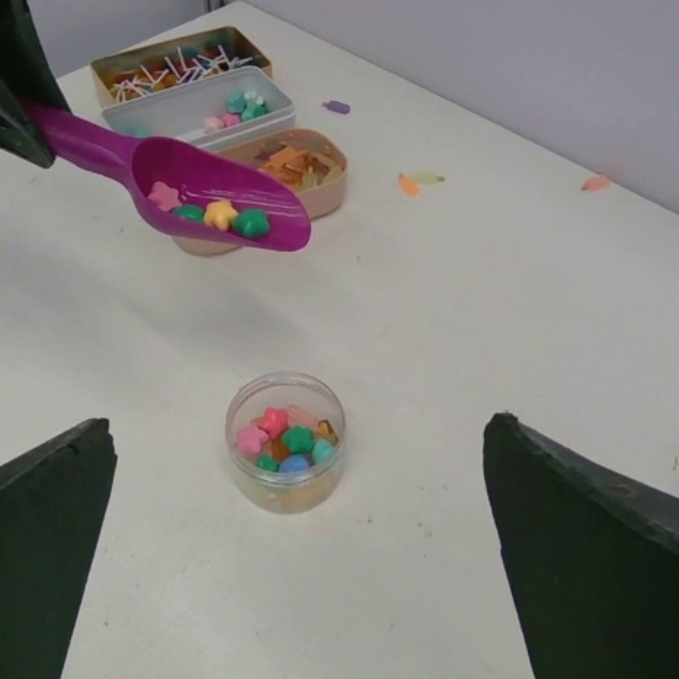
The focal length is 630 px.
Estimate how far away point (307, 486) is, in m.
0.421
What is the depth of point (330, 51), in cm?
84.9
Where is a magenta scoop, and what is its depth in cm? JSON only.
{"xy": [135, 160], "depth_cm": 37.4}
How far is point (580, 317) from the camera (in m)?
0.566
